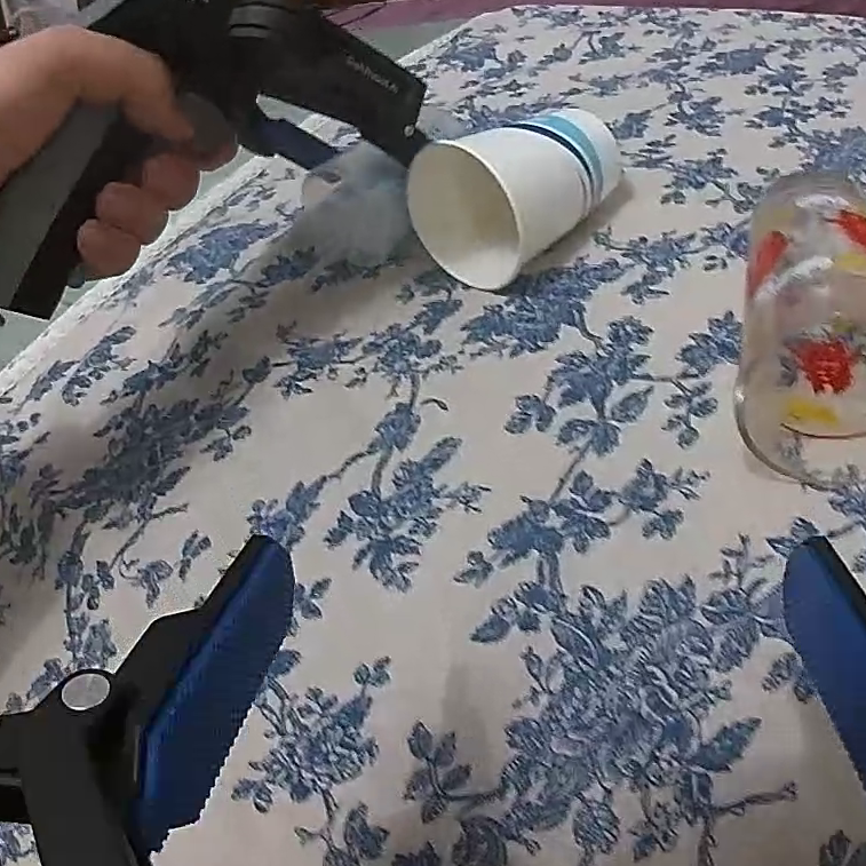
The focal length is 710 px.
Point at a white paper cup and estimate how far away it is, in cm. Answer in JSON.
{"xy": [494, 197], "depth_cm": 29.4}
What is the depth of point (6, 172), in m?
0.170
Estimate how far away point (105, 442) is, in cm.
28.9
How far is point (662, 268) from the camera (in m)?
0.304
